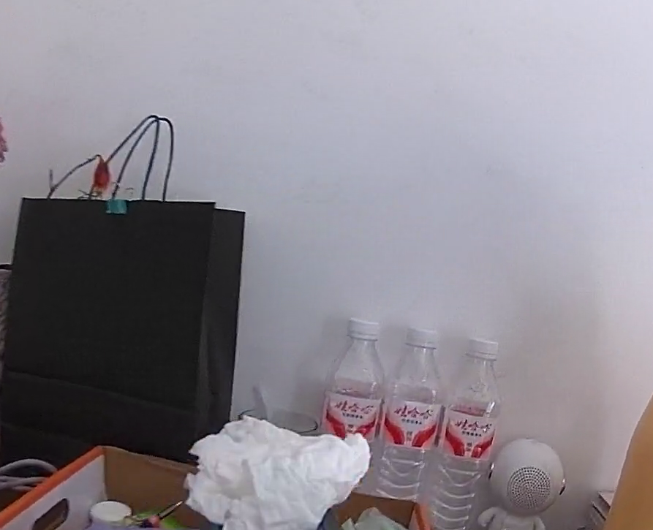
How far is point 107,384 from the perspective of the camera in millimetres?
527

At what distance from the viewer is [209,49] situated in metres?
0.64

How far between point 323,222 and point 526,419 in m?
0.32

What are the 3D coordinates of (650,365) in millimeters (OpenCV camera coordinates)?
(387, 96, 556)

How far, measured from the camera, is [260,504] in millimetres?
115

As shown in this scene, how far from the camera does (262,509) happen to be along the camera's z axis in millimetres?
114

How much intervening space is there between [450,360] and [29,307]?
470 millimetres

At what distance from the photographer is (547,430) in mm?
573

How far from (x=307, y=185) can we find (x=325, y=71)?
142 mm

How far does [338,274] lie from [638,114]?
1.377ft

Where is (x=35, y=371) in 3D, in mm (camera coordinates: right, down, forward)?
(-327, 108, 542)

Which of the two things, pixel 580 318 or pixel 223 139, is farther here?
pixel 223 139

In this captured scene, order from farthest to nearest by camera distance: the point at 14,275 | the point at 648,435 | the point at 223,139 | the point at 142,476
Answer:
the point at 223,139 > the point at 14,275 > the point at 142,476 > the point at 648,435

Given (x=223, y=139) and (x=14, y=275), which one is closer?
(x=14, y=275)

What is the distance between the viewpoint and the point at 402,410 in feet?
1.78

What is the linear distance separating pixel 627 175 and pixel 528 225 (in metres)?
0.15

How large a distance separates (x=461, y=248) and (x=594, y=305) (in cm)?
16.7

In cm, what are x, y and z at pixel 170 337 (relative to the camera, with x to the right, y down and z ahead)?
(-15.3, 6.8, 51.4)

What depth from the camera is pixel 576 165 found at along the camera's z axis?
22.64 inches

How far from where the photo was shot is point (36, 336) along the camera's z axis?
0.54m

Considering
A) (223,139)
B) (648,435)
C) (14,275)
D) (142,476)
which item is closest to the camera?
(648,435)

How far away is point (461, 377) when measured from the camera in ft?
1.82
